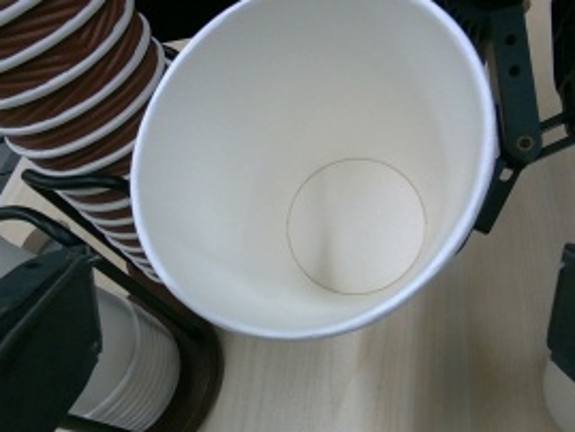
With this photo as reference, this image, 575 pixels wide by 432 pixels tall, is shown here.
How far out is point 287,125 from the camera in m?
0.146

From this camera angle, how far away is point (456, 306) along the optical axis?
25.9 centimetres

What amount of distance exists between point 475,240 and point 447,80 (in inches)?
7.49

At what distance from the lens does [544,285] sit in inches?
9.94

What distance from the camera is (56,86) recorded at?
0.180 m

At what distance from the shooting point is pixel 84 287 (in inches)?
3.11

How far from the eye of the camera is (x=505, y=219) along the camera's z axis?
280mm

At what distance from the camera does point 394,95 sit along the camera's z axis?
0.130m

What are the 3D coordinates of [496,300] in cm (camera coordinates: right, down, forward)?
(11.6, 4.7, 25.5)

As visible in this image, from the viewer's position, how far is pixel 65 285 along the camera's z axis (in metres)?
0.074

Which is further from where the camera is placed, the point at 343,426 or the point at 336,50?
the point at 343,426

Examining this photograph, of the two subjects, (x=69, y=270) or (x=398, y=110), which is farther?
(x=398, y=110)

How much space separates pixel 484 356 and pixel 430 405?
0.126ft

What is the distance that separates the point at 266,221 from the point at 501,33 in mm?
94

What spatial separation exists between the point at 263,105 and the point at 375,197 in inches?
1.82

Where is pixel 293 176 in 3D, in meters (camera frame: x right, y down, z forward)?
(0.002, -0.013, 0.156)

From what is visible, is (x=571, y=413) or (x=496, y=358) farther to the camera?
(x=496, y=358)

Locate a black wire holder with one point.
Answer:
[167,304]
